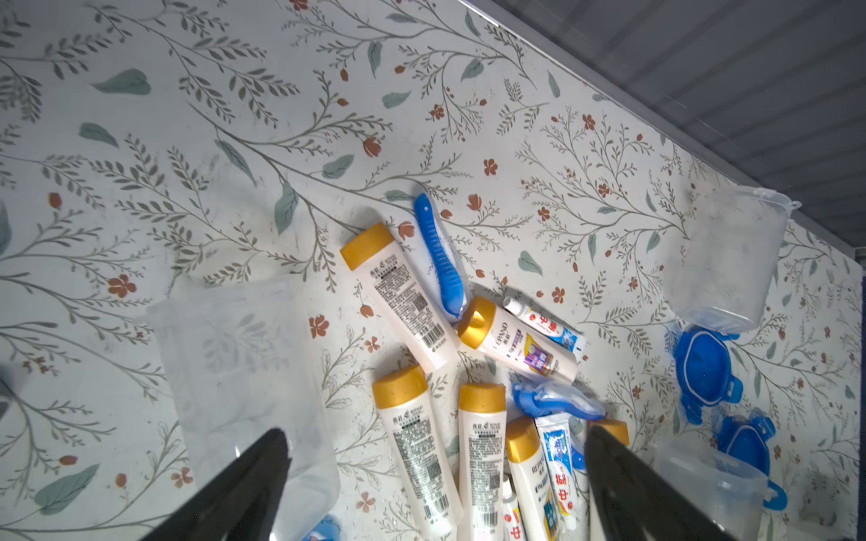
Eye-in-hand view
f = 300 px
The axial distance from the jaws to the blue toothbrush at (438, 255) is 18.3 cm.
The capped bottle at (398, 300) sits 23.9 cm from the camera.
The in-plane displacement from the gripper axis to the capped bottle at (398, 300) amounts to 2.6 cm to the left and 4.0 cm down.
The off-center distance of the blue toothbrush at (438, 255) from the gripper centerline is 0.6 cm to the right.
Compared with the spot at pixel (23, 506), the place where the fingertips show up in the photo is higher.
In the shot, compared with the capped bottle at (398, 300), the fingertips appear lower.
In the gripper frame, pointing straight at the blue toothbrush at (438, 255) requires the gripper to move down.
